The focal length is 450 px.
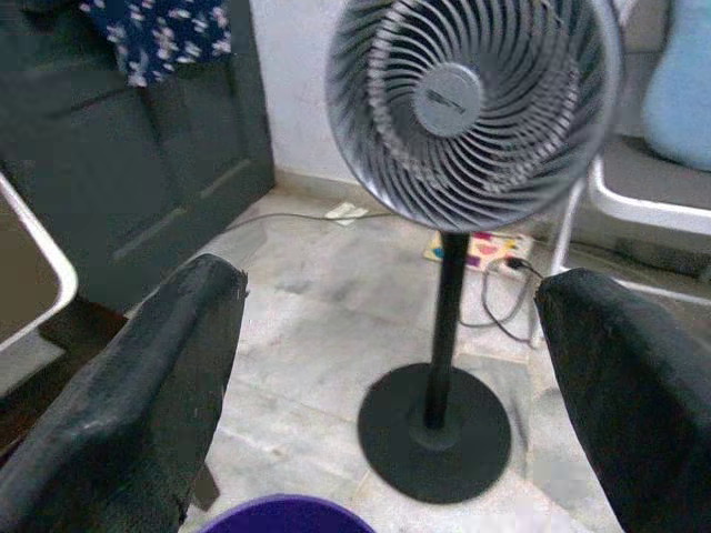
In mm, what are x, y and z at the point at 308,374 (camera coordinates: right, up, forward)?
(-97, -239, 967)

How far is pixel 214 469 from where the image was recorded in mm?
825

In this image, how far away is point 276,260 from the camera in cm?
125.8

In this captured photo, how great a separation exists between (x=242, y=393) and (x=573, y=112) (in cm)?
80.9

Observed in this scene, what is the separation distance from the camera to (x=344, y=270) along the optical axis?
121.3 cm

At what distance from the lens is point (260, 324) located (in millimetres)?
1079

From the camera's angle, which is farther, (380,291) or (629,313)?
(380,291)

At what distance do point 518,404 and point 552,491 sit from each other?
166mm

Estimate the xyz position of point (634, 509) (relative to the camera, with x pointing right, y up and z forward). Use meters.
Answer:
(0.044, -0.038, 0.070)

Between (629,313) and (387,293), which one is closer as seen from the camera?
(629,313)

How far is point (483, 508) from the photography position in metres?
0.757

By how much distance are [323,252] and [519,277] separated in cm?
52.9

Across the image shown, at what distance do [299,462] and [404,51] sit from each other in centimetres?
71.5

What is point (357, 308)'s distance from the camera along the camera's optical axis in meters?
1.106

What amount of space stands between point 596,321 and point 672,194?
33.73 inches

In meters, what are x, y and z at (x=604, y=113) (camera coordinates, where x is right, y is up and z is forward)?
(0.197, 0.117, 0.352)

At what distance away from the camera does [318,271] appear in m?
1.214

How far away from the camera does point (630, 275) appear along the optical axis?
1.151m

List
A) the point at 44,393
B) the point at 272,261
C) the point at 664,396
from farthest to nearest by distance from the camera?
the point at 272,261 > the point at 44,393 > the point at 664,396

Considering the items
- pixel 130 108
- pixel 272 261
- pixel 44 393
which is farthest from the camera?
pixel 272 261

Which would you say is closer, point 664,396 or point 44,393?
point 664,396

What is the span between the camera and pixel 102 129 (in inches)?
38.01

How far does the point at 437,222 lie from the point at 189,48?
863 mm
